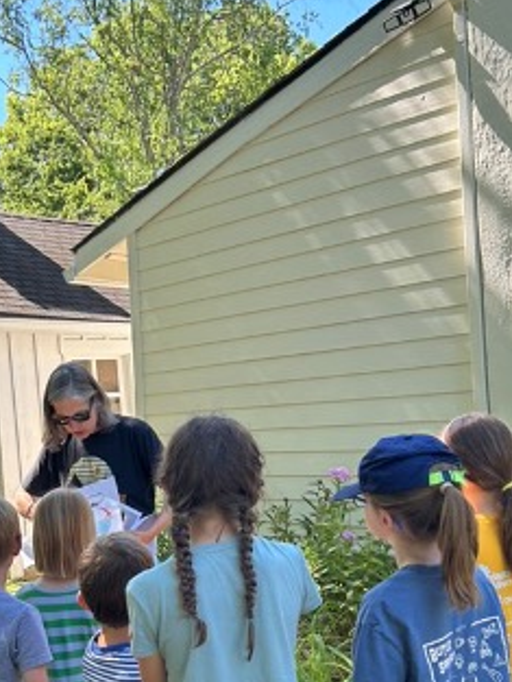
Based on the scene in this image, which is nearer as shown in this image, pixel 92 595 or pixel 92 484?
pixel 92 595

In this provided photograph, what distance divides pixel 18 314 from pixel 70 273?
304 centimetres

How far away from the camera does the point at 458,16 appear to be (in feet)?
20.3

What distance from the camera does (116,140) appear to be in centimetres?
2348

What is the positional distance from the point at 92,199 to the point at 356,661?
24857mm

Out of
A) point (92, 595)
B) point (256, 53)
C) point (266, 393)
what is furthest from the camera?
point (256, 53)

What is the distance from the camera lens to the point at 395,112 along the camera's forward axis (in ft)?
21.4

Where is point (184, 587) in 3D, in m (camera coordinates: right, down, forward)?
(-0.15, 0.51, 1.99)

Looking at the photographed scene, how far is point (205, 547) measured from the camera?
2.05 m

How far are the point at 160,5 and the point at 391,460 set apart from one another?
21.2 m

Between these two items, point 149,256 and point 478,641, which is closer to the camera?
point 478,641

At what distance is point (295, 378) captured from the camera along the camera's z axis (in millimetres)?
7036

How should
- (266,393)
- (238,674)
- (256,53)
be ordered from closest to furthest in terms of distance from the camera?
(238,674)
(266,393)
(256,53)

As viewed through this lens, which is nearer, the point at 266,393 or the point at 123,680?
the point at 123,680

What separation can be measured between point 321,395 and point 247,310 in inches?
38.2

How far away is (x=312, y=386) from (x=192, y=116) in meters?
17.5

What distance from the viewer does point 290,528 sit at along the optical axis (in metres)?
6.90

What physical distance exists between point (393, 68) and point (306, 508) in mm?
2979

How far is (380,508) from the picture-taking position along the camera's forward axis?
219 centimetres

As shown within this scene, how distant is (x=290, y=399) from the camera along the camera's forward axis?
7066 millimetres

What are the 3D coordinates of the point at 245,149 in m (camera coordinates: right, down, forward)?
(-0.09, -1.41, 7.45)

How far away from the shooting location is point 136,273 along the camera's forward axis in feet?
27.3

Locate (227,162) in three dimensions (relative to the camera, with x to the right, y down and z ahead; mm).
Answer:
(-221, -1336, 7574)
